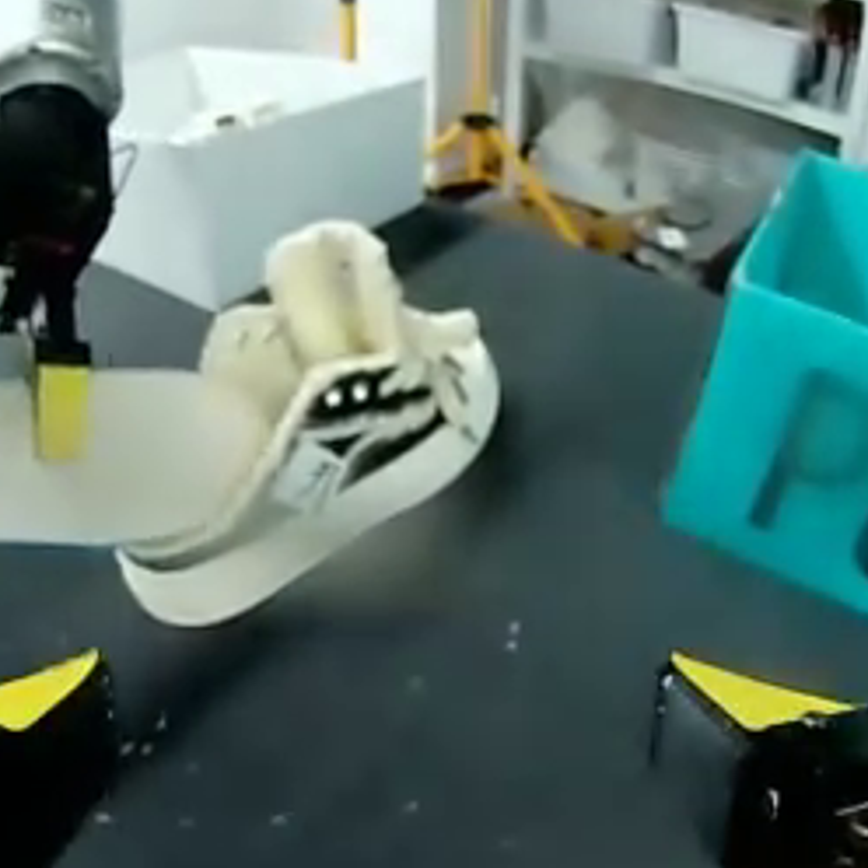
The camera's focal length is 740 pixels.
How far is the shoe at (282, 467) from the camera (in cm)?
37.8
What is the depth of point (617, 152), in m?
2.397
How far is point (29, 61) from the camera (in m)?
0.316
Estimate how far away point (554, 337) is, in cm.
55.3
